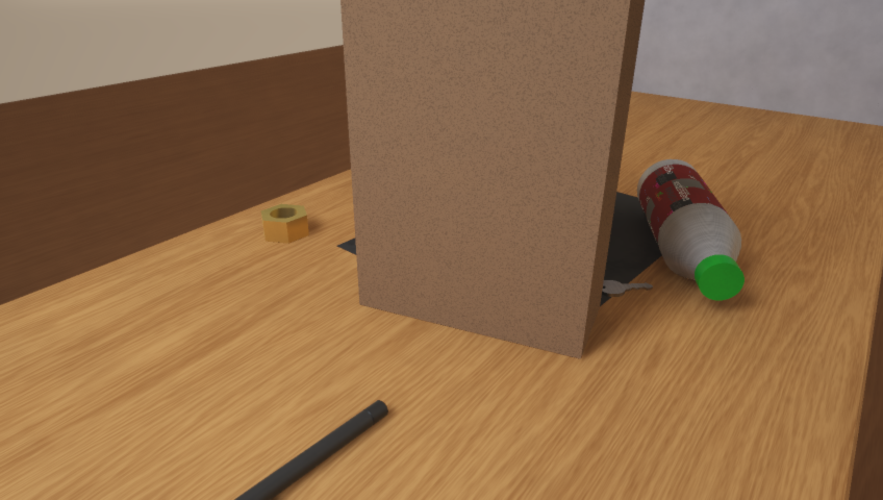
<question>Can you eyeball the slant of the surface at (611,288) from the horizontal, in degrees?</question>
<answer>About 1 deg.</answer>
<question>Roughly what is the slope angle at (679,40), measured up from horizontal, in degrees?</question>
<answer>About 90 deg.</answer>
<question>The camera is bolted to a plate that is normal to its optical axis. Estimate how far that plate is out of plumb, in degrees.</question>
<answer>About 27 deg.</answer>
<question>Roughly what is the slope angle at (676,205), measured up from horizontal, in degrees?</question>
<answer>About 38 deg.</answer>
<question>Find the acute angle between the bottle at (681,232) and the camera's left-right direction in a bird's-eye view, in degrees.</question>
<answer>About 83 deg.</answer>
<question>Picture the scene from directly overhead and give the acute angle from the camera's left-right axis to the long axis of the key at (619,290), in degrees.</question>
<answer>About 14 deg.</answer>
